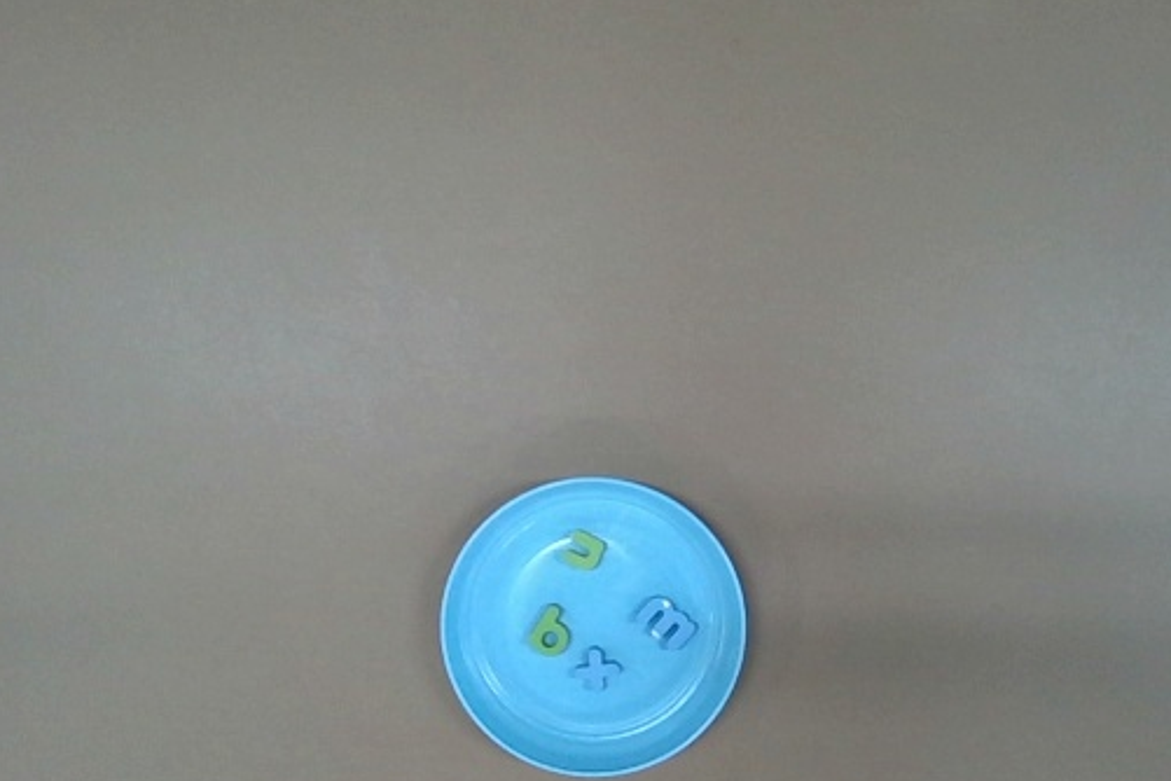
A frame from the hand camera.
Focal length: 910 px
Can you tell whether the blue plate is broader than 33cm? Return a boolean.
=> false
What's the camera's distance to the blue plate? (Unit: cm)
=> 61.0
